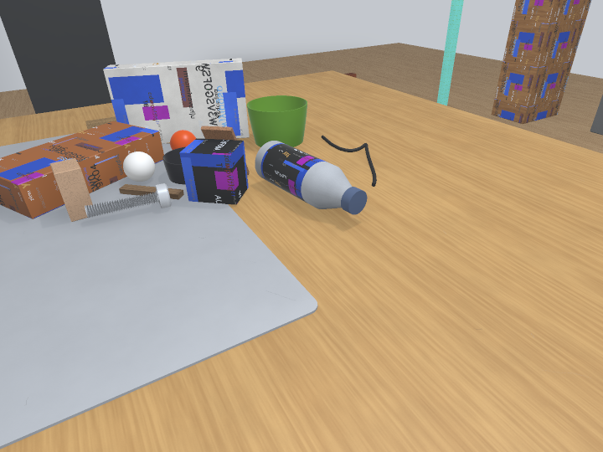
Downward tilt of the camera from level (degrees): 32
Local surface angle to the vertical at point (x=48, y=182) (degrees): 0
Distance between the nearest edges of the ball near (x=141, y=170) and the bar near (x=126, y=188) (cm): 1
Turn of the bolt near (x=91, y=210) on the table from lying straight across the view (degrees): 25
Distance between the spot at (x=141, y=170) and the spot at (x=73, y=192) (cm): 10
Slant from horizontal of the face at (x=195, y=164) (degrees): 90
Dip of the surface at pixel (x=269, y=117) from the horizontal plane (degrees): 85
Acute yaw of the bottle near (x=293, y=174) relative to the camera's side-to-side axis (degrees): 51
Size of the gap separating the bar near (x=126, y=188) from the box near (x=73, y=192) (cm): 4
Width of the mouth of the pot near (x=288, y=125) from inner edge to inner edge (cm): 10
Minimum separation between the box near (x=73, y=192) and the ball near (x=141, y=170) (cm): 6
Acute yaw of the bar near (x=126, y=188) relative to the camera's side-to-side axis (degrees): 14
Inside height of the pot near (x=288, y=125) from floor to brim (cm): 6
